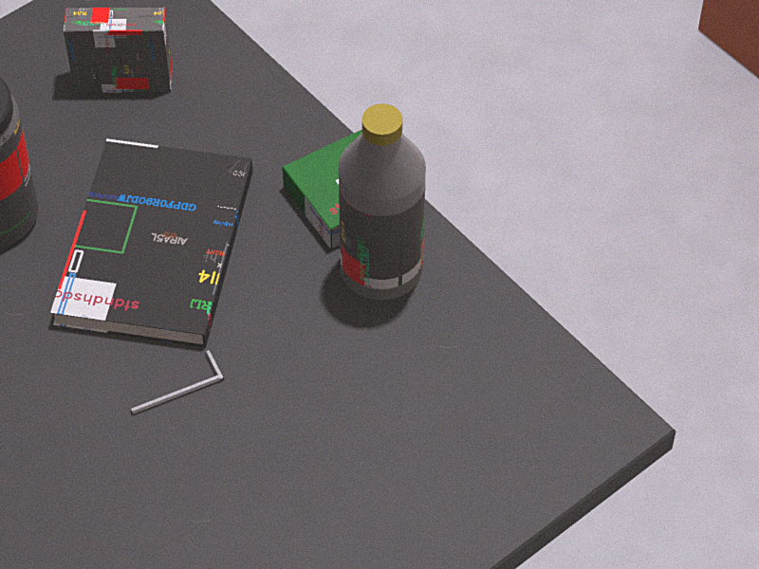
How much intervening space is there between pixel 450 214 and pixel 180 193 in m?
0.931

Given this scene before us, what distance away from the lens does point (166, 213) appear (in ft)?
5.527

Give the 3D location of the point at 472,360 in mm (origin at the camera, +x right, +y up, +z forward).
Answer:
(73, -60, 1622)

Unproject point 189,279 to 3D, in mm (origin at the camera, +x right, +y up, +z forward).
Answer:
(-151, 4, 1646)

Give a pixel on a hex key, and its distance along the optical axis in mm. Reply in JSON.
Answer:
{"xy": [187, 389], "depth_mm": 1601}

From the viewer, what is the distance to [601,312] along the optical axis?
8.222 feet

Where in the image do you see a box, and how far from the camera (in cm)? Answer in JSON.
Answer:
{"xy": [118, 49], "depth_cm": 174.1}

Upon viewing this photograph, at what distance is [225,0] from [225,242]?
1.197 metres

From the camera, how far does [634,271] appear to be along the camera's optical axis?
8.340 ft

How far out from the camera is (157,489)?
155.3cm

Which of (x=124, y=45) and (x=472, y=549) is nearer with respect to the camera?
(x=472, y=549)

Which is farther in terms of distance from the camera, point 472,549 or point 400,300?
point 400,300

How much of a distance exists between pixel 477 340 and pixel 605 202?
1.005 metres

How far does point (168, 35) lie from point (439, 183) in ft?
2.949

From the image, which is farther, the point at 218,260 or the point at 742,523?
the point at 742,523

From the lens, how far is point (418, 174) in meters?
1.562

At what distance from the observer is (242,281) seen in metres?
1.667

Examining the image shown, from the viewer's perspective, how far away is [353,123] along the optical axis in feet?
8.796

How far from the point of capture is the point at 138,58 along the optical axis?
1750 millimetres
